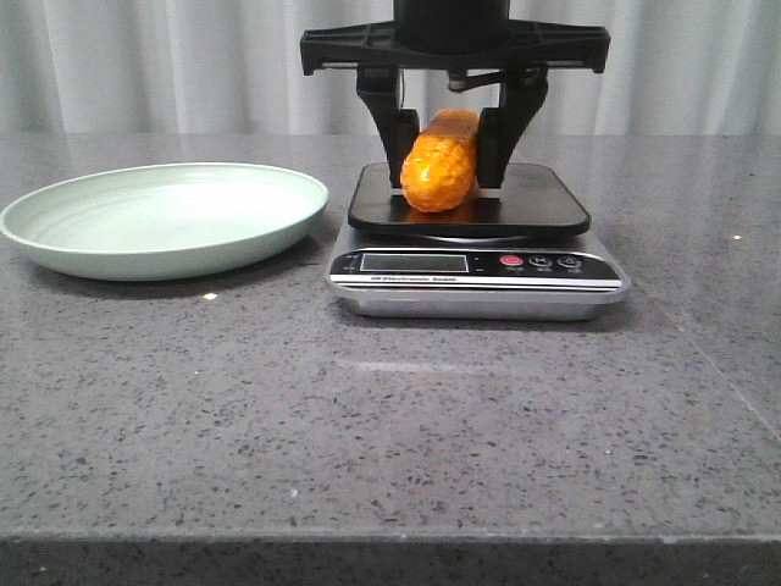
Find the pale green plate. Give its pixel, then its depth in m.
(100, 226), 0.425 m
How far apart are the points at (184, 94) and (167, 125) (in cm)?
10.7
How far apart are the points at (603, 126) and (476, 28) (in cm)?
52.3
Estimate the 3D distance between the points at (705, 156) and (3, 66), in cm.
90.4
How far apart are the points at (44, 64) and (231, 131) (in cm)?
28.8
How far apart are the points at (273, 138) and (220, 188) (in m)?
0.380
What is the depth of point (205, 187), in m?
0.479
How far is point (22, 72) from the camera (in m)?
0.787
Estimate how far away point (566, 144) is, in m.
0.831
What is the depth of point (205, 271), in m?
0.319
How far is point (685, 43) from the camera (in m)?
0.784
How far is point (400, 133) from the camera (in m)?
0.350
